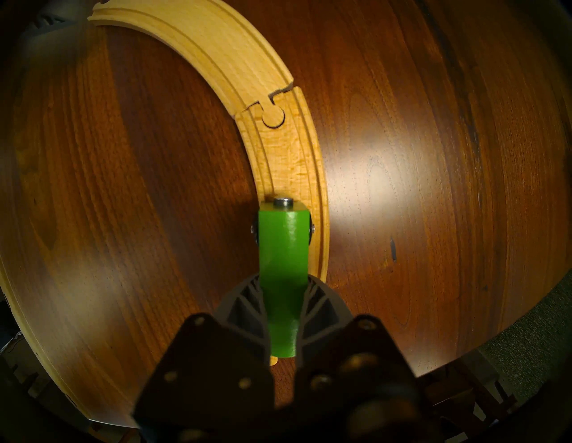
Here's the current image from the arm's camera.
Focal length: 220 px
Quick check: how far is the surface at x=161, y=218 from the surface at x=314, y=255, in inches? Estimated: 4.0 in.
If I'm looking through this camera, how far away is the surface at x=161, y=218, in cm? It's about 13.7 cm away.
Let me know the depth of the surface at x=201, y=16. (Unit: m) The camera is 0.103 m from the surface at x=201, y=16.
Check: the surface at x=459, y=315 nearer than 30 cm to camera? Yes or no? Yes.
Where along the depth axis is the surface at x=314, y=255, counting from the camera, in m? I'd say 0.130 m.
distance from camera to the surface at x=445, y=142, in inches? Roughly 5.1 in.
